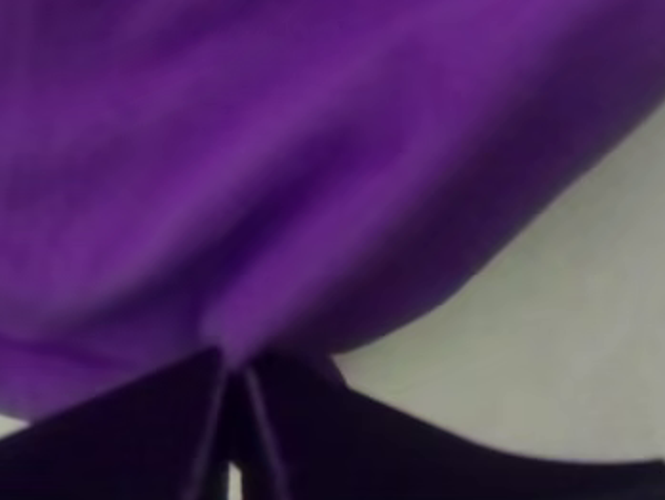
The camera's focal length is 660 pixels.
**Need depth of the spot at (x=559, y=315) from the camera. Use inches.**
roughly 5.9 inches

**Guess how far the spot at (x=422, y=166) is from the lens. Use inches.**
roughly 4.3 inches

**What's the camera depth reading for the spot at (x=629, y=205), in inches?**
roughly 5.3 inches

